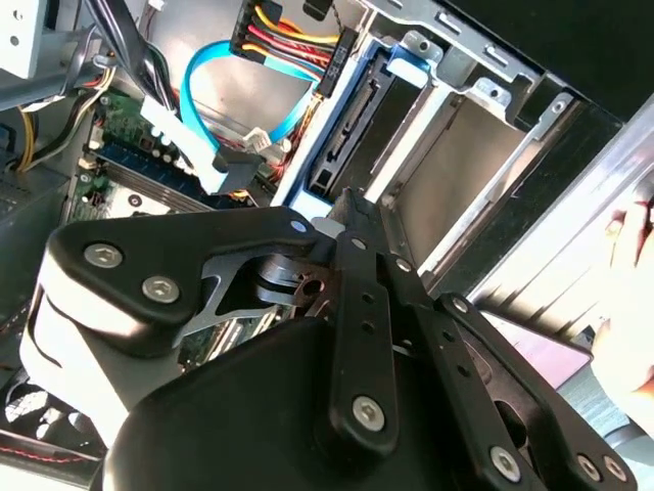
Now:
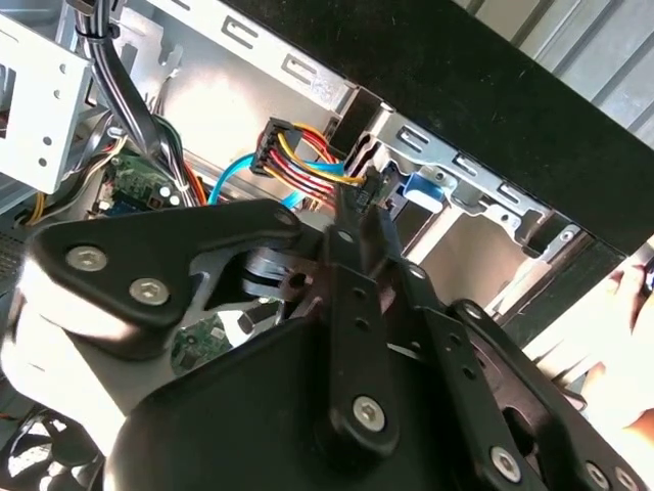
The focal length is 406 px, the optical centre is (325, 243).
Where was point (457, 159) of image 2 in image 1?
[439, 15]
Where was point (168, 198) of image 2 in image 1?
[159, 138]
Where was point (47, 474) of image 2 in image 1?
[44, 421]
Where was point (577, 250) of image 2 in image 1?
[571, 119]
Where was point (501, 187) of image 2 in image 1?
[487, 49]
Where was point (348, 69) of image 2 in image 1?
out of view
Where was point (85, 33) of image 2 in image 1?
out of view
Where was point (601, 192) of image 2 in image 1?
[593, 46]
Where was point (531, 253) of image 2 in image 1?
[522, 125]
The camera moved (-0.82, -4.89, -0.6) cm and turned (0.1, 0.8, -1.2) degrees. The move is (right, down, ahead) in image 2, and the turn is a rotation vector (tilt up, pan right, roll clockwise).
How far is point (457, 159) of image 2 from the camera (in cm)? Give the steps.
Same point in image 1: (439, 15)
Lens distortion: small
Without the rotation = (439, 15) rotated by (-0.1, -0.8, 1.2) degrees = (438, 19)
Parallax in y = 19 − 159 = -140 px
Pixels from centre = 19 − 243 = -224 px
Depth = (focal length × move down − pixels from centre × move ahead) ÷ parallax = (406 × (-4.89) − (-224) × (-0.6)) ÷ (-140) = (-1985.34 − 134.4) ÷ (-140) = -2119.74 ÷ (-140) = 15.1 cm
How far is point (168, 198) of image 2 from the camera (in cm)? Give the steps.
Same point in image 1: (159, 138)
Lens distortion: small
Without the rotation = (159, 138) rotated by (-0.1, -0.8, 1.2) degrees = (155, 135)
Parallax in y = 135 − 198 = -63 px
Pixels from centre = 135 − 243 = -108 px
Depth = (focal length × move down − pixels from centre × move ahead) ÷ parallax = (406 × (-4.89) − (-108) × (-0.6)) ÷ (-63) = (-1985.34 − 64.8) ÷ (-63) = -2050.14 ÷ (-63) = 32.5 cm
